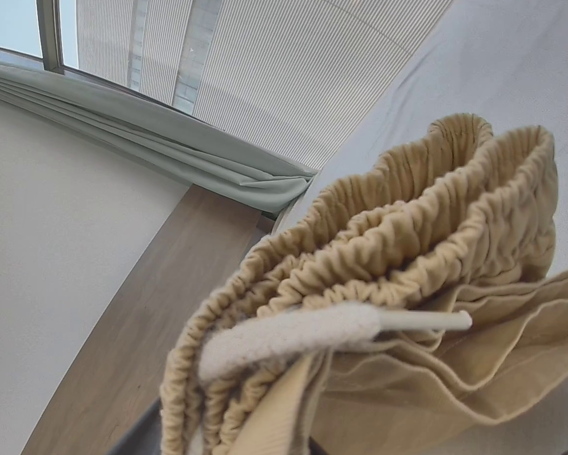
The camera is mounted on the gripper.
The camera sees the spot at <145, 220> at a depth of 109 cm.
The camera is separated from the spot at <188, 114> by 121 cm.
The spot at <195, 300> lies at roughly 93 cm from the camera.
